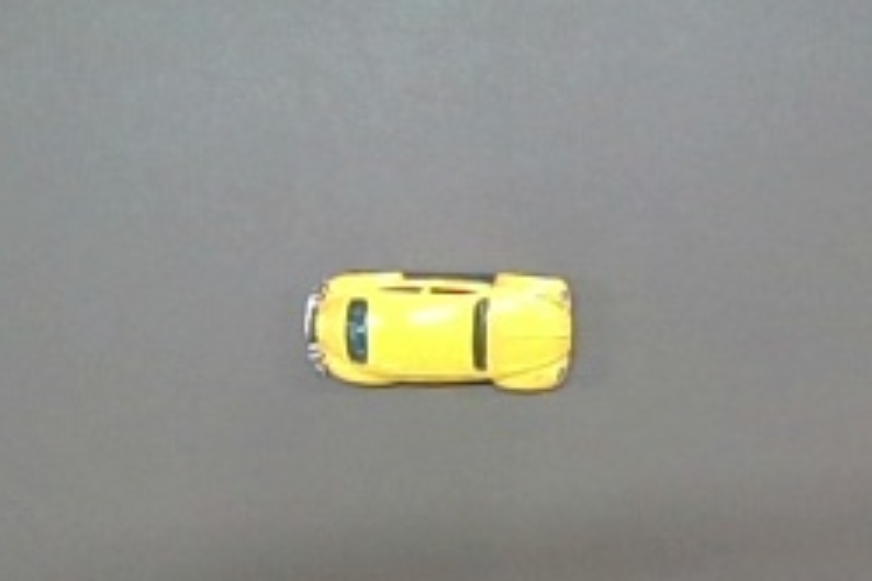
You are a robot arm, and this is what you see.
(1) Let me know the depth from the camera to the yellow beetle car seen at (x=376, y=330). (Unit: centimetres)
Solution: 54.6cm
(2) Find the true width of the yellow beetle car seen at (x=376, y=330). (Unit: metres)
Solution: 0.045m
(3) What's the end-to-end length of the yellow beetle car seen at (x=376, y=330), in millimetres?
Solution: 109mm
